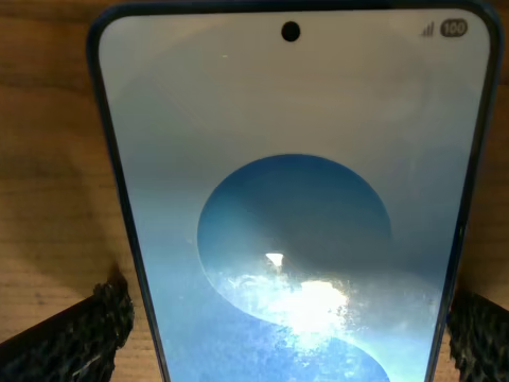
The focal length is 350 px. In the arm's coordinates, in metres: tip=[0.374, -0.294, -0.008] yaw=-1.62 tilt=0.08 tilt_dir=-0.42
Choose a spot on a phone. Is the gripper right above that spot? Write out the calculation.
Phone: at (296, 110)
Going straight down, the gripper lands at: (284, 313)
Error right in the image ≈ 0.001 m
Error up in the image ≈ 0.056 m
Image right, in the arm's axes = (cos(yaw), sin(yaw)) = (cos(-1.62), sin(-1.62)) = (-0.049, -0.999)
Image up, in the arm's axes = (-sin(yaw), cos(yaw)) = (0.999, -0.049)
Move = error right × image right + error up × image up = 0.001 × (-0.049, -0.999) + 0.056 × (0.999, -0.049) = (0.056, -0.004) m
Goal = tip + move = (0.374, -0.294) + (0.056, -0.004) = (0.430, -0.298) m
Length of the move = √(0.056² + (-0.004)²) = 0.056 m
Lined up (within 0.02 m)? 0.056 ≥ 0.02, so no
